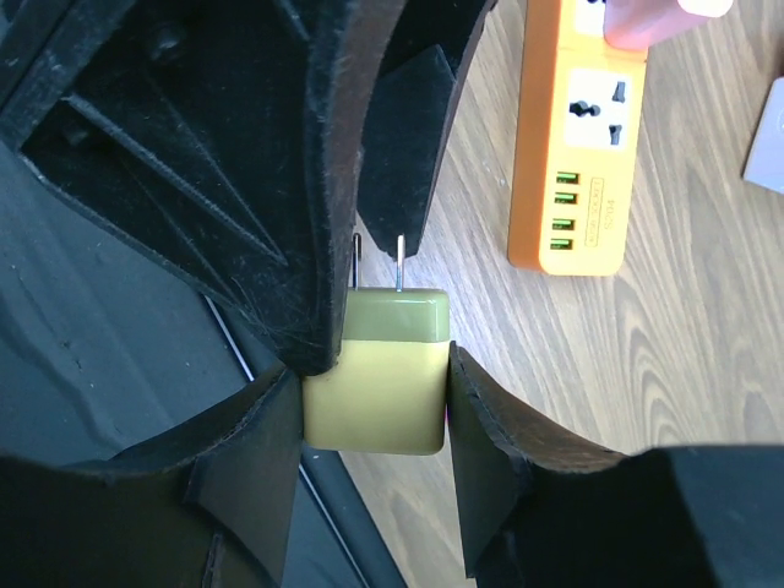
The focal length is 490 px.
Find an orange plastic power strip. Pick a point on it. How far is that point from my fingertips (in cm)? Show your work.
Where the fingertips would meet: at (377, 360), depth: about 14.9 cm
Orange plastic power strip: at (581, 86), depth: about 21.9 cm
Ahead = object depth - fingertip depth = 21.9 - 14.9 = 7.0 cm
Right of the fingertips: about 9.0 cm
Down from the fingertips: about -11.5 cm
Total distance = sqrt(ahead^2 + right^2 + down^2) = sqrt(7.0^2 + 9.0^2 + (-11.5)^2) = 16.2 cm
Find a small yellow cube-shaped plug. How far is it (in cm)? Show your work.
Pixel: (380, 403)
Opposite edges: (371, 451), (380, 288)
Apparent size = sqrt((380 - 371)^2 + (451 - 288)^2) = 163 px
Physical size: about 4.3 cm
Depth = focal length * physical size / apparent size = 490 * 4.3 / 163 = 12.9 cm
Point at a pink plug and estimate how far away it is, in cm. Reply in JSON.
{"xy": [638, 25], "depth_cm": 20.0}
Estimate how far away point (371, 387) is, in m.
0.125
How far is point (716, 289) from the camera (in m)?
0.298
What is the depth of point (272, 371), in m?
0.121
